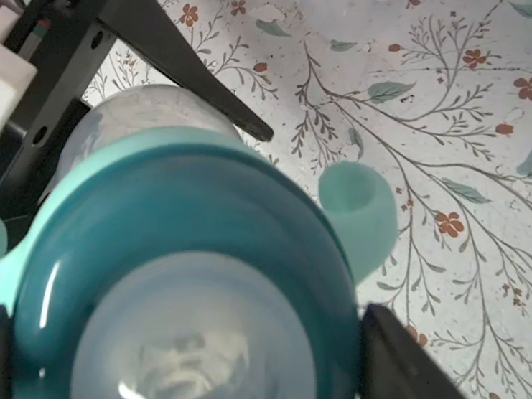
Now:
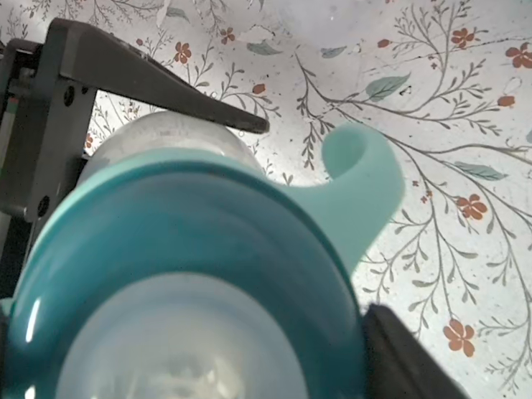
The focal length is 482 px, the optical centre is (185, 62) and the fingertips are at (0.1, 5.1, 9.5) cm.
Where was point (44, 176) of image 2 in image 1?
[50, 108]
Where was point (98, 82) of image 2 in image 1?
[124, 34]
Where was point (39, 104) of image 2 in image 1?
[68, 38]
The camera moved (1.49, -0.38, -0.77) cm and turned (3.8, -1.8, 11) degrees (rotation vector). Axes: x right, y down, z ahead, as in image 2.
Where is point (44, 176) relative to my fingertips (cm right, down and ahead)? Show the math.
Same point in image 1: (50, 108)
Lens distortion: small
Without the rotation = (50, 108) rotated by (-3.8, 1.8, -11) degrees = (79, 163)
Disparity in x = 79 − 44 = 35 px
Pixels from centre = 79 − 185 = -106 px
Depth = (focal length × move right − pixels from centre × move ahead) / disparity = (482 × 1.49 − (-106) × (-0.77)) / 35 = (718.18 − 81.62) / 35 = 636.56 / 35 = 18.2 cm
Right of the camera ≈ -5.3 cm
Down from the camera ≈ 4.0 cm
From the fingertips = (right, down, depth) − fingertips = (-5.3, 4.0, 18.2) − (0.1, 5.1, 9.5) = (-5.4, -1.1, 8.7) cm
Between the fingers? no
